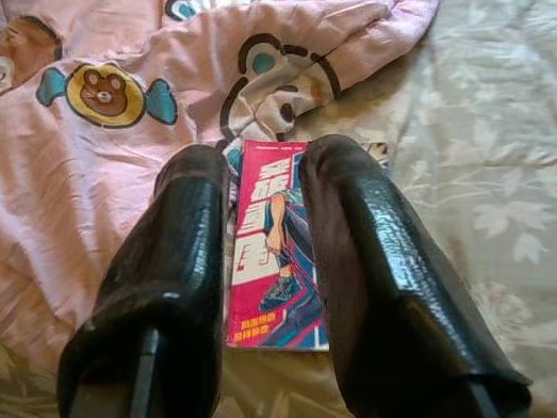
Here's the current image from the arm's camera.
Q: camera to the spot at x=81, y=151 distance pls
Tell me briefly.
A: Close to 375 mm.
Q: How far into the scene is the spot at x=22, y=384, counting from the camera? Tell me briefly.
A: About 378 mm.
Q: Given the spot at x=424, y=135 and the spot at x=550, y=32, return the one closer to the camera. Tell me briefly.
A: The spot at x=424, y=135 is closer.
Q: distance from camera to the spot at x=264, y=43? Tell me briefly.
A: 445 mm.
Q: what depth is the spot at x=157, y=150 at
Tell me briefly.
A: It's roughly 414 mm from the lens.
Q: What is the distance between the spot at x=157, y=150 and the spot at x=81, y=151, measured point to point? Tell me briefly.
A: I'd say 70 mm.
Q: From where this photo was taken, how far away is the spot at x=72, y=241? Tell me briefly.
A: 346 mm from the camera.
